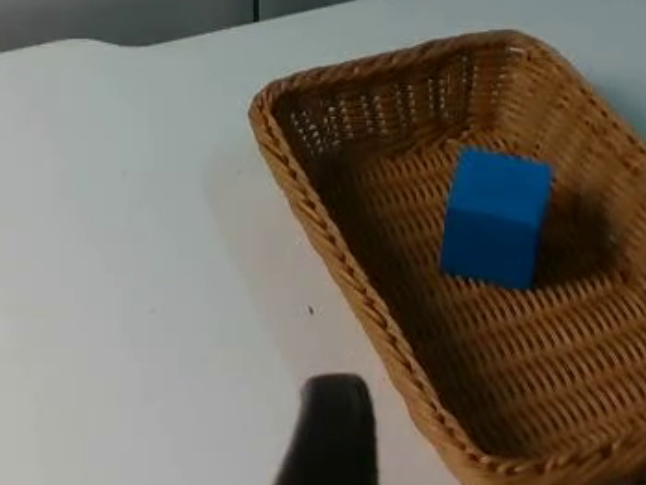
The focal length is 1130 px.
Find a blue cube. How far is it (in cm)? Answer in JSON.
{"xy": [498, 195], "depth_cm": 59.1}
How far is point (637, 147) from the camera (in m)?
0.616
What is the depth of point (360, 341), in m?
0.599
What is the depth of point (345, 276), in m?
0.551
